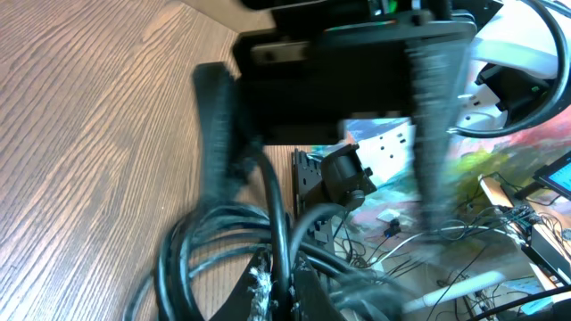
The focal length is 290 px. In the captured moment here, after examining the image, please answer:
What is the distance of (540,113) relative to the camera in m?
0.35

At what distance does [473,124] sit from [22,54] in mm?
657

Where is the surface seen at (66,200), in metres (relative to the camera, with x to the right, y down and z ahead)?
(-0.269, 0.048, 0.352)

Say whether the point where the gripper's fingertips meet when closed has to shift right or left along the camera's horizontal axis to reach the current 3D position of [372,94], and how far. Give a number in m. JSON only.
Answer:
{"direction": "right", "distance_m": 0.045}

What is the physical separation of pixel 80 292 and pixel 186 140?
27.1 cm

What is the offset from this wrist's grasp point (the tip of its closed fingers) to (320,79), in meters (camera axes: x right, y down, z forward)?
(0.019, -0.076, 0.055)

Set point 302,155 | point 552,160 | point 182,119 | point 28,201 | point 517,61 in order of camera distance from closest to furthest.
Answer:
point 517,61 < point 28,201 < point 182,119 < point 302,155 < point 552,160

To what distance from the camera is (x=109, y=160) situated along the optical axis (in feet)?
1.35

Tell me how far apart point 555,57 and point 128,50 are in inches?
25.66

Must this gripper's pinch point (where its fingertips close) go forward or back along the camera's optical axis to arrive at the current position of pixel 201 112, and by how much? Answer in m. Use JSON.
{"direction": "forward", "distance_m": 0.043}

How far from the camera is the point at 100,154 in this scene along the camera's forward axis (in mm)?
409

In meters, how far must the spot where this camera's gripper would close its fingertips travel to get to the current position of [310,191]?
0.43

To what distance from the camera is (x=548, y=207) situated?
1.43 m

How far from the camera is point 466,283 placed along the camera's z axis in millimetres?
1404

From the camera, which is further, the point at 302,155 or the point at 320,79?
the point at 302,155

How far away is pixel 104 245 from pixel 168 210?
9.0 cm

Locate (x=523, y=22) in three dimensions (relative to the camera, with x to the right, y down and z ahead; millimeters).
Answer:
(214, -125, 260)

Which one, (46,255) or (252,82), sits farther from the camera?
(46,255)

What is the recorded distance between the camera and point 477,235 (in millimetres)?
1223

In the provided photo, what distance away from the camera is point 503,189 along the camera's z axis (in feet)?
4.47

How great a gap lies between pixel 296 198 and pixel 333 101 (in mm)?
407

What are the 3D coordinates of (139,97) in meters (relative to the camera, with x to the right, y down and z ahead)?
(-0.259, -0.112, 0.508)

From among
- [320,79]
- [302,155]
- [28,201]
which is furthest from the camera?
[302,155]

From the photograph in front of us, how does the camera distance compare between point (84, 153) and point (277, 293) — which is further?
point (84, 153)

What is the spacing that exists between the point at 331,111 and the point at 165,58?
556mm

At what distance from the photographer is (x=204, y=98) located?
0.459ft

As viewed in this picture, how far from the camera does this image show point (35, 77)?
423 mm
